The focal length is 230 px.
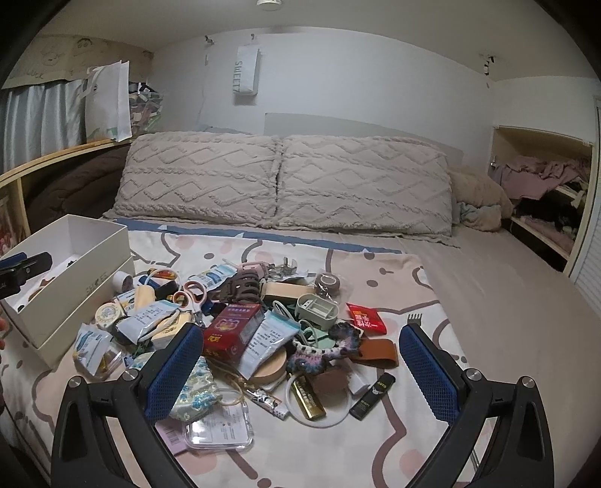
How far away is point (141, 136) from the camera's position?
0.719m

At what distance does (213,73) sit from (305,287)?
1.319 meters

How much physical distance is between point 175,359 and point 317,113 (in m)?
1.255

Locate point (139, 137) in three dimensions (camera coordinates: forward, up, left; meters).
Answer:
(0.720, 0.528, 0.709)

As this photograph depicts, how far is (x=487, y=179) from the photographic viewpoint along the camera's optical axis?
0.862 metres

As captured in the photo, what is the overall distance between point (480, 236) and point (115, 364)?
1215mm

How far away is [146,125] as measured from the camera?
776mm

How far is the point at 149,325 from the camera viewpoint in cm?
25.8

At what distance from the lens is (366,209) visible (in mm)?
725

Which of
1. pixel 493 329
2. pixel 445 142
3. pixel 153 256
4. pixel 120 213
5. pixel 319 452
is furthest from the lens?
pixel 445 142

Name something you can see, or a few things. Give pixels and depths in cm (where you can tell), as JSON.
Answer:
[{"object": "black stick", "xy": [372, 396], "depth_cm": 23.3}, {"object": "white box", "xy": [71, 304]}, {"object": "gold bar", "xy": [308, 399], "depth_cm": 23.1}, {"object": "red carton", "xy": [233, 330], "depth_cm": 25.5}]

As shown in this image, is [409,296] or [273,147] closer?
[409,296]

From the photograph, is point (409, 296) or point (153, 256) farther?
point (153, 256)

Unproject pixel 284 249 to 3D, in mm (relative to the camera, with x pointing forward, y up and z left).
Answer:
(508, 20, 38)

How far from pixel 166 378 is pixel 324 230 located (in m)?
0.681

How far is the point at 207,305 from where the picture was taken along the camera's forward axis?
0.357 meters

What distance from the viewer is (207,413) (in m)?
0.195

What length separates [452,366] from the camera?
0.222 feet
